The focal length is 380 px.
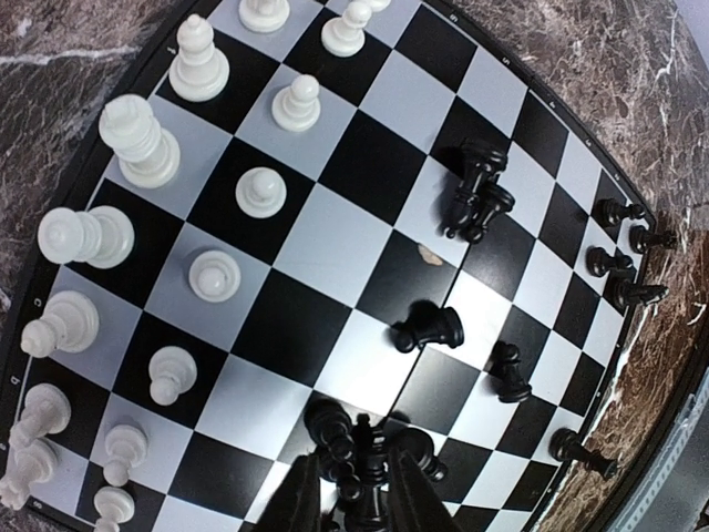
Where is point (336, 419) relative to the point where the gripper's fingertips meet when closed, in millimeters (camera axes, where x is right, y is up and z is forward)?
(-5, 2, 31)

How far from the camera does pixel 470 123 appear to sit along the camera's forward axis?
0.142 metres

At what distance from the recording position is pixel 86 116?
113 millimetres

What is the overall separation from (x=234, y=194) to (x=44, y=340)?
72mm

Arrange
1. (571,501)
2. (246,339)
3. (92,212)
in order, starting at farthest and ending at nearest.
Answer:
(571,501), (246,339), (92,212)

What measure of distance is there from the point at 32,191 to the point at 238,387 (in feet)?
0.353

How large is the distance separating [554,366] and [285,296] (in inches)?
5.31

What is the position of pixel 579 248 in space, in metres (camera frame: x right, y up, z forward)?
(0.117, 0.009, 0.165)

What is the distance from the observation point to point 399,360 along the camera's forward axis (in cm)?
13.7

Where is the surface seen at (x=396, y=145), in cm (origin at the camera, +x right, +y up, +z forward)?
(1.8, 4.4, 13.2)

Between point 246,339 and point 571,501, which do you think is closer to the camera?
point 246,339

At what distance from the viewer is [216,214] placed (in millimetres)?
115

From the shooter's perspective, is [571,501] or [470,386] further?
[571,501]

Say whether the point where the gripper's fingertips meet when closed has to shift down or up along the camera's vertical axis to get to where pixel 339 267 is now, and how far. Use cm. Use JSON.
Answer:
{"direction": "up", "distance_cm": 5.4}

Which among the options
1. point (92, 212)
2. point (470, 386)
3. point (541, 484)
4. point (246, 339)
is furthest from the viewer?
point (541, 484)

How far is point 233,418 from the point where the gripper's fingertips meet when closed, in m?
0.049

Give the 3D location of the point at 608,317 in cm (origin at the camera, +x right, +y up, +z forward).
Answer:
(14.8, -2.8, 17.7)

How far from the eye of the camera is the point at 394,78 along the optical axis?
0.131m

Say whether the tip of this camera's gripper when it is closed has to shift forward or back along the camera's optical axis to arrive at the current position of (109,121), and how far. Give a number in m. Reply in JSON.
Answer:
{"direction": "back", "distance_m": 0.028}

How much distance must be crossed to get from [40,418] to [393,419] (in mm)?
124

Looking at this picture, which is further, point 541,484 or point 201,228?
point 541,484

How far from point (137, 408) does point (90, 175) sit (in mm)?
78

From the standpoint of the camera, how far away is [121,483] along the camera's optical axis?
0.290 feet

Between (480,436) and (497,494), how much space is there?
45 millimetres

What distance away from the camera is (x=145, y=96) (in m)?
0.105

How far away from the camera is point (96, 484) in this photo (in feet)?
0.344

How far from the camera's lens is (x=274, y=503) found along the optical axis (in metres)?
0.066
